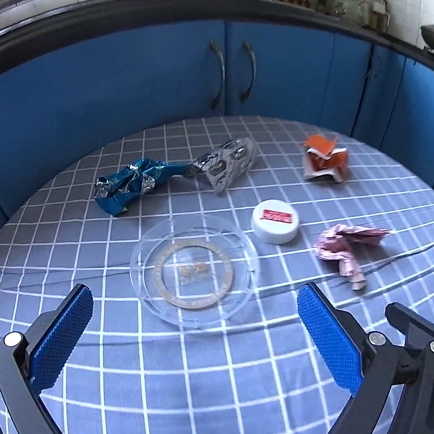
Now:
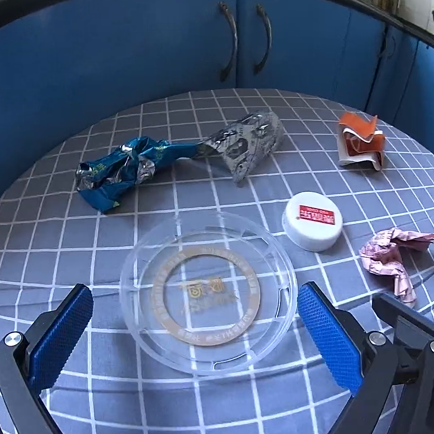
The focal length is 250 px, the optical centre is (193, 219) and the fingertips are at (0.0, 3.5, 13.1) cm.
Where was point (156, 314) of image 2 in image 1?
[155, 286]
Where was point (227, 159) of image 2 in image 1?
[210, 176]
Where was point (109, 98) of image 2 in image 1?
[117, 125]
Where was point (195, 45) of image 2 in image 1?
[188, 79]
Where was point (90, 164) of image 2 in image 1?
[107, 178]
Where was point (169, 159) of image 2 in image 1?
[165, 175]
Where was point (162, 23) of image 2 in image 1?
[161, 60]
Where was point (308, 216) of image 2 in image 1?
[270, 217]
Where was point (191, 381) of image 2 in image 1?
[178, 334]
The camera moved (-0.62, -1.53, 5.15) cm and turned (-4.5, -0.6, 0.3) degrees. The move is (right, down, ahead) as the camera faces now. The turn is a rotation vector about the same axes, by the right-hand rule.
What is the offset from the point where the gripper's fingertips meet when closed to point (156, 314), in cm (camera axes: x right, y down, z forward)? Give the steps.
Match in image 1: (155, 286)
Lens distortion: small
Corrected for the turn = (155, 286) rotated by (4.5, 0.6, -0.3) degrees = (159, 265)
Shift in y = 265 − 314 = -49 px
Pixels from centre = 265 − 219 = 46 px
Depth = (focal length × move down − pixels from centre × move ahead) / shift = (250 × (-1.53) − 46 × 5.15) / (-49) = (-382.5 − 236.9) / (-49) = -619.4 / (-49) = 12.6 cm
Right of the camera ≈ -2.0 cm
Down from the camera ≈ 5.1 cm
Offset = (right, down, depth) − fingertips = (-2.0, 5.1, 12.6) − (0.0, 3.5, 13.1) = (-2.0, 1.6, -0.5) cm
Would closing now pinch that exact spot? maybe
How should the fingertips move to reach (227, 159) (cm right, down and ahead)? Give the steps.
Match in image 1: (210, 176)
Lens distortion: too large to triangulate
Depth by eye ≈ 16.2 cm
Right of the camera = (x − centre x) × depth / focal length = (227 − 193) × 16.2 / 250 = 2.2 cm
Down from the camera = (y − centre y) × depth / focal length = (159 − 219) × 16.2 / 250 = -3.9 cm
Offset = (right, down, depth) − fingertips = (2.2, -3.9, 16.2) − (0.0, 3.5, 13.1) = (2.2, -7.4, 3.1) cm
Would closing now pinch that exact spot? no
